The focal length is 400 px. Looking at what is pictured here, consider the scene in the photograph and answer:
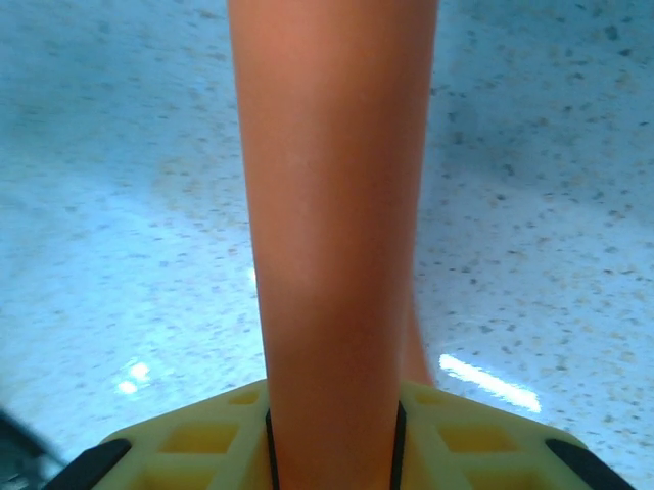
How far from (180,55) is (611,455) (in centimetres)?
25.6

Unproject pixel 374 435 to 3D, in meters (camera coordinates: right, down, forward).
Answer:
(0.008, 0.032, 0.068)

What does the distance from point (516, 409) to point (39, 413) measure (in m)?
0.33

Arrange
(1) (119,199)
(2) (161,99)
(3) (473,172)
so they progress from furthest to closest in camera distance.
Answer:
1. (1) (119,199)
2. (2) (161,99)
3. (3) (473,172)

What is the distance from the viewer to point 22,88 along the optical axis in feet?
0.76

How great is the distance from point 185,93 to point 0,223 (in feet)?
0.58

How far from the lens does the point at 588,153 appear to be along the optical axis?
139mm

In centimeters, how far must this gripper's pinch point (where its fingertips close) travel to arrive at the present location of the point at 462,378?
10.2

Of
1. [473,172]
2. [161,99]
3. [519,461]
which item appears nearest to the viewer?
[519,461]

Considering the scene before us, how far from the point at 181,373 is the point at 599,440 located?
0.21 m

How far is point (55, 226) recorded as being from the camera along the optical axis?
24.8cm

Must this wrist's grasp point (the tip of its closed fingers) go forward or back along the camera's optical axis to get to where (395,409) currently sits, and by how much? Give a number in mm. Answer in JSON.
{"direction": "back", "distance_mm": 19}

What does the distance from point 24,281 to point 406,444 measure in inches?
11.85

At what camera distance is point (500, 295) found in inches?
6.34

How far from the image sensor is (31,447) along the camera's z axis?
314mm

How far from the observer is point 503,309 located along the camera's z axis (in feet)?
0.53

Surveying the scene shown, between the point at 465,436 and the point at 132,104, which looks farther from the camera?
the point at 132,104

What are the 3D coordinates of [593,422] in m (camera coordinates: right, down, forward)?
(0.106, 0.070, 0.159)

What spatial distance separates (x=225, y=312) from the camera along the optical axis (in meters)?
0.21

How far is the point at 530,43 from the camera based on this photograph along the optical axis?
138mm

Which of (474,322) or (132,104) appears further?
(132,104)

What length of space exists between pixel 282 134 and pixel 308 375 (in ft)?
0.12

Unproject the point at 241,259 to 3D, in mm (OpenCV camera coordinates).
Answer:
(-44, 5, 202)

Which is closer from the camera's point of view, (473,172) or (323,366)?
(323,366)

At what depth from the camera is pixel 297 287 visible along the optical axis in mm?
56

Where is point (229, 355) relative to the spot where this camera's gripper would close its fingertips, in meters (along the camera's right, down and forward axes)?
(-0.056, 0.024, 0.127)

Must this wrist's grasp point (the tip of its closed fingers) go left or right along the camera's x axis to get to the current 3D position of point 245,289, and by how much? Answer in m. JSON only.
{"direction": "left", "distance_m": 0.044}
